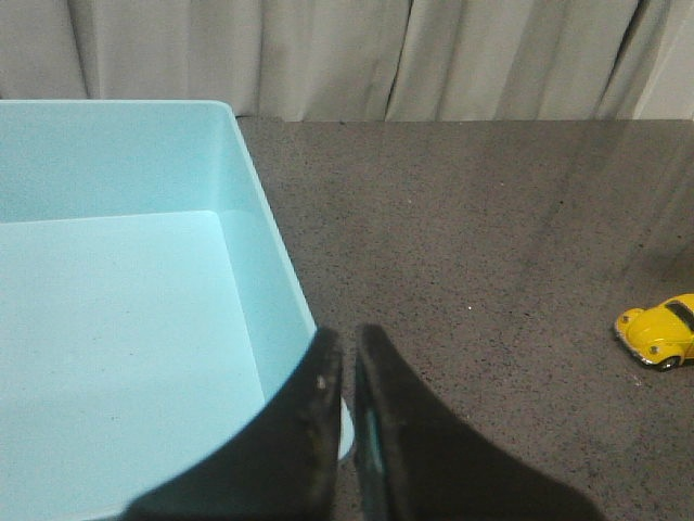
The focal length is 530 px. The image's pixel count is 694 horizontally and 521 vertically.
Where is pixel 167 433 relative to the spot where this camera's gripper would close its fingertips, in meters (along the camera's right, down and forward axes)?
(-0.102, 0.078, 0.190)

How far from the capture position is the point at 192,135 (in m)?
0.429

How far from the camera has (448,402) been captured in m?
0.354

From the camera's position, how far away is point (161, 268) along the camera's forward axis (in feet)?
1.350

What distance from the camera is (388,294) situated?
1.414 ft

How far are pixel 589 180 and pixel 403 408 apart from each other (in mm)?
648

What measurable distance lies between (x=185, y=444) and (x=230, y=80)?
43.3 cm

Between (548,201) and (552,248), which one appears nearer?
(552,248)

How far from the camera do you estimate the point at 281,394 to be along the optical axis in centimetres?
8.3

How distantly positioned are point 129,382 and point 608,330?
36.1 centimetres

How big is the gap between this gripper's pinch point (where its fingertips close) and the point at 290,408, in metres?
0.040

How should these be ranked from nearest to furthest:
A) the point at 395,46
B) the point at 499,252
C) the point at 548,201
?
1. the point at 499,252
2. the point at 548,201
3. the point at 395,46

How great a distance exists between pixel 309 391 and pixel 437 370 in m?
0.306

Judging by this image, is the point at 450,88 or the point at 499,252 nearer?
the point at 499,252

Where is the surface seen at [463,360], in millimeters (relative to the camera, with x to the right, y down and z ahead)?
(83, 88, 385)

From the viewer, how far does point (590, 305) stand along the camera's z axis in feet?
1.506

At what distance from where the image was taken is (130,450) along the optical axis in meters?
0.295

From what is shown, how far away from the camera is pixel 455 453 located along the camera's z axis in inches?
2.56

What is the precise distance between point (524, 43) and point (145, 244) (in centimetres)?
54.5

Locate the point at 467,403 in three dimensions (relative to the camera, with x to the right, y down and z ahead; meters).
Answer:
(0.080, 0.109, 0.356)

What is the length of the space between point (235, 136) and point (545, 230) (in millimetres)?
331

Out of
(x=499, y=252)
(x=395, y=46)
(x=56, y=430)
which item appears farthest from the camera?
(x=395, y=46)

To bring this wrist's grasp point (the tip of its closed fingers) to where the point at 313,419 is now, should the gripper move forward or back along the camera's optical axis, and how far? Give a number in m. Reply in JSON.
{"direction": "back", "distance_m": 0.042}

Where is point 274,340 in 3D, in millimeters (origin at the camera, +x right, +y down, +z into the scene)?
(-41, 57, 301)

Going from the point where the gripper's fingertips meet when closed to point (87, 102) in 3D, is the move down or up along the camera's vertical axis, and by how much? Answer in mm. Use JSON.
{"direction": "up", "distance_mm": 131}

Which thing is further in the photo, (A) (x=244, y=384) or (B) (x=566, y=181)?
(B) (x=566, y=181)

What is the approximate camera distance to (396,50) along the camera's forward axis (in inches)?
25.24
